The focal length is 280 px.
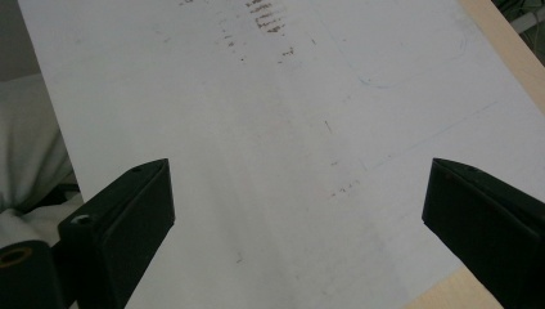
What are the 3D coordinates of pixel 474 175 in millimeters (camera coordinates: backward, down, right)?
(-80, 6, 59)

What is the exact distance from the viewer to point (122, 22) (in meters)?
0.296

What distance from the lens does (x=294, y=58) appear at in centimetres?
31.4

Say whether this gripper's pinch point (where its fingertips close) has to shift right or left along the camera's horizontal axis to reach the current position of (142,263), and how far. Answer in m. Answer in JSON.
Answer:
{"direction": "left", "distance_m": 0.043}

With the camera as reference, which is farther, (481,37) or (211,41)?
(481,37)

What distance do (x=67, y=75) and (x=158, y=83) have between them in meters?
0.087

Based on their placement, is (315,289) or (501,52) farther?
(501,52)

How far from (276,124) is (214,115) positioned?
0.211 feet

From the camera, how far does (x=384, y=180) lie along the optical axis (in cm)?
28.6

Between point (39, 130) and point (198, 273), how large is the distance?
32.6 centimetres

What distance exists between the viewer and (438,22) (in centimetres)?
36.3

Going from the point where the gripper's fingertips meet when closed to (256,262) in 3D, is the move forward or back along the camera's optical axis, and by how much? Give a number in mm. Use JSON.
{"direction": "forward", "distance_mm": 134}

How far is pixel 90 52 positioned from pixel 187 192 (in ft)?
0.580

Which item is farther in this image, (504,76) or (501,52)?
(501,52)

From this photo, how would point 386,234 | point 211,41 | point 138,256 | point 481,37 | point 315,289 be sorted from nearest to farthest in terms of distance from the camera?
point 138,256, point 315,289, point 386,234, point 211,41, point 481,37

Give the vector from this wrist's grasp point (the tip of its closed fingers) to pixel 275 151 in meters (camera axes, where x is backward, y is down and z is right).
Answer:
(-0.167, -0.012, -0.005)

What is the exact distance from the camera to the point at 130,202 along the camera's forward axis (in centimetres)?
6.8

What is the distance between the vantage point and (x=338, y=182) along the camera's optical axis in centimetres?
27.9

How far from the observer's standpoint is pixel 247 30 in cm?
31.5

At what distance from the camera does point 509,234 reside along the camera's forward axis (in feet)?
0.214

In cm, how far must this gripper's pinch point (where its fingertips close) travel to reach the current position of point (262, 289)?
16.8

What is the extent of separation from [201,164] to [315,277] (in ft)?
0.483

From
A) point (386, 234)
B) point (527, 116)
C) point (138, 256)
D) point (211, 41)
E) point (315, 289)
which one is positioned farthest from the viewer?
point (527, 116)

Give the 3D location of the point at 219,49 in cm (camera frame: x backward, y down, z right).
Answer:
(-30.3, -11.5, -5.7)

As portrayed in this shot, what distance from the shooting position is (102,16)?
0.295 metres

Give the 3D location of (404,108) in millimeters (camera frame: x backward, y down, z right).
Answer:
(-316, -53, 151)

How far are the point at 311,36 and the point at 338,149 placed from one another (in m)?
0.140
